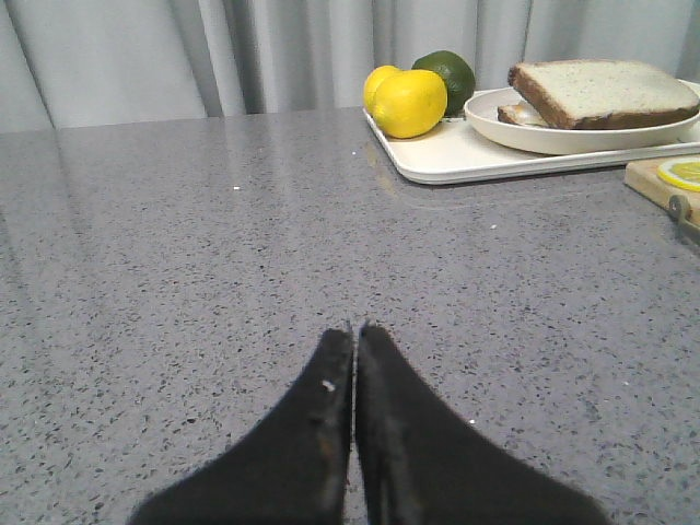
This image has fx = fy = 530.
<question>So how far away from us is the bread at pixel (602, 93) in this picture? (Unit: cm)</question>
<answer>Roughly 45.0 centimetres from the viewpoint.</answer>
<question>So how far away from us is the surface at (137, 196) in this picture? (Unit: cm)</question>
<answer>Roughly 44.5 centimetres from the viewpoint.</answer>
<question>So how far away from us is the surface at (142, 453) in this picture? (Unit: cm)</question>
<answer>Roughly 19.7 centimetres from the viewpoint.</answer>
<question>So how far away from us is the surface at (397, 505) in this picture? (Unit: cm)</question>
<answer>Roughly 6.6 centimetres from the viewpoint.</answer>
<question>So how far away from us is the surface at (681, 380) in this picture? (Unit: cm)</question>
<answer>Roughly 21.1 centimetres from the viewpoint.</answer>
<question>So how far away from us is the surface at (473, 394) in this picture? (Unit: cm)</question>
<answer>Roughly 21.1 centimetres from the viewpoint.</answer>
